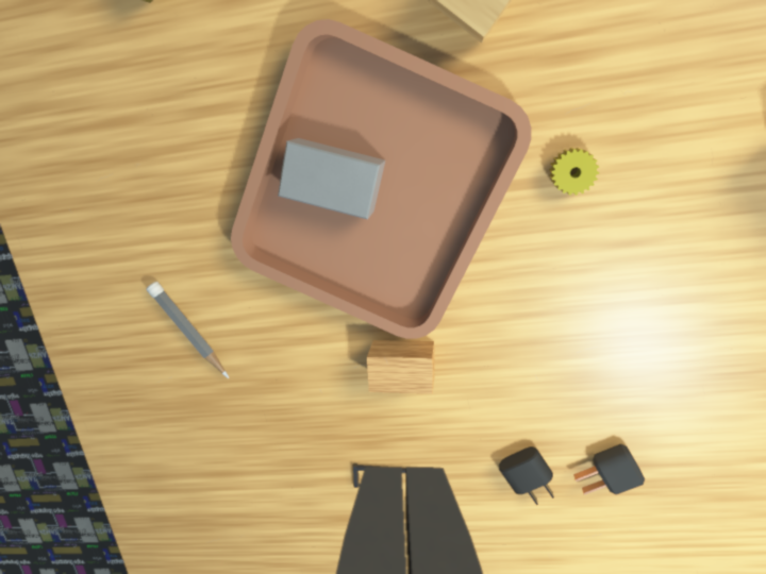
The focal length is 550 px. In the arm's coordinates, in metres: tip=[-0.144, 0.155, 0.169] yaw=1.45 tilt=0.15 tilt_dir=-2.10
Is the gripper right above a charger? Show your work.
Charger: pixel (613, 471)
Going straight down, the gripper lands at: (444, 224)
Error right in the image ≈ 0.121 m
Error up in the image ≈ -0.164 m
Image right, in the arm's axes = (cos(yaw), sin(yaw)) = (cos(1.45), sin(1.45)) = (0.121, 0.993)
Image up, in the arm's axes = (-sin(yaw), cos(yaw)) = (-0.993, 0.121)
Move = error right × image right + error up × image up = 0.121 × (0.121, 0.993) + (-0.164) × (-0.993, 0.121) = (0.177, 0.100) m
New position = tip + move = (-0.144, 0.155) + (0.177, 0.100) = (0.033, 0.255) m
Distance to move = √(0.177² + 0.100²) = 0.203 m
Lined up (within 0.02 m)? 0.203 ≥ 0.02, so no
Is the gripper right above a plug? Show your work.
Plug: pixel (527, 472)
Going straight down, the gripper lands at: (444, 224)
Error right in the image ≈ 0.064 m
Error up in the image ≈ -0.172 m
Image right, in the arm's axes = (cos(yaw), sin(yaw)) = (cos(1.45), sin(1.45)) = (0.121, 0.993)
Image up, in the arm's axes = (-sin(yaw), cos(yaw)) = (-0.993, 0.121)
Move = error right × image right + error up × image up = 0.064 × (0.121, 0.993) + (-0.172) × (-0.993, 0.121) = (0.179, 0.043) m
New position = tip + move = (-0.144, 0.155) + (0.179, 0.043) = (0.035, 0.198) m
Distance to move = √(0.179² + 0.043²) = 0.184 m
Lined up (within 0.02 m)? 0.184 ≥ 0.02, so no
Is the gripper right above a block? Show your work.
Block: pixel (330, 178)
Going straight down, the gripper lands at: (444, 224)
Error right in the image ≈ -0.067 m
Error up in the image ≈ 0.031 m
Image right, in the arm's axes = (cos(yaw), sin(yaw)) = (cos(1.45), sin(1.45)) = (0.121, 0.993)
Image up, in the arm's axes = (-sin(yaw), cos(yaw)) = (-0.993, 0.121)
Move = error right × image right + error up × image up = -0.067 × (0.121, 0.993) + 0.031 × (-0.993, 0.121) = (-0.039, -0.063) m
New position = tip + move = (-0.144, 0.155) + (-0.039, -0.063) = (-0.183, 0.092) m
Distance to move = √((-0.039)² + (-0.063)²) = 0.074 m
Lined up (within 0.02 m)? 0.074 ≥ 0.02, so no
